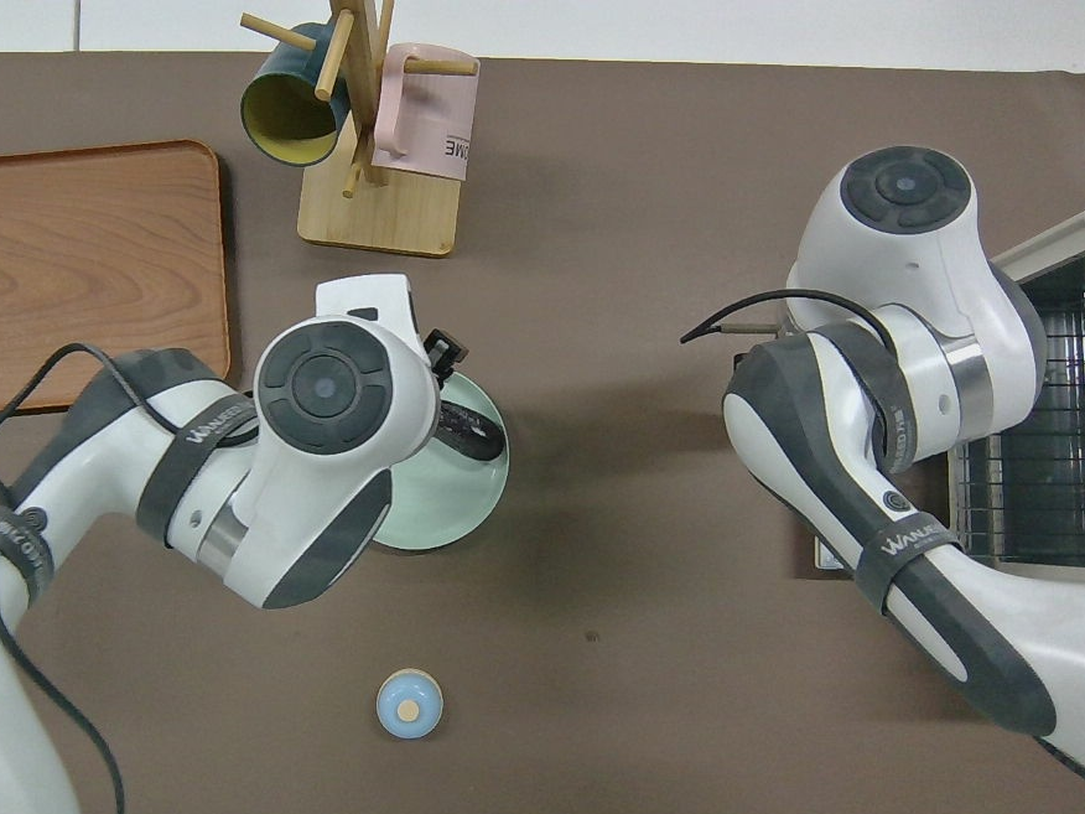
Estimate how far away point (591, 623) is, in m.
0.84
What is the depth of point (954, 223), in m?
0.47
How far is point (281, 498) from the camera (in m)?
0.45
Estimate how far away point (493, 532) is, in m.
0.84
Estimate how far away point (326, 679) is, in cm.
83.7
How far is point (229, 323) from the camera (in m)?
0.85
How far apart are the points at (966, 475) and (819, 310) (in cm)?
36.4
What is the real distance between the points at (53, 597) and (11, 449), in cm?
15.4
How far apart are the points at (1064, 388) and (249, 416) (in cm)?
78.2
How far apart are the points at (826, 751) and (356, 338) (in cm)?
67.3
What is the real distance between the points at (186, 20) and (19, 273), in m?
0.32
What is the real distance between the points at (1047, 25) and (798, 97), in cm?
27.7
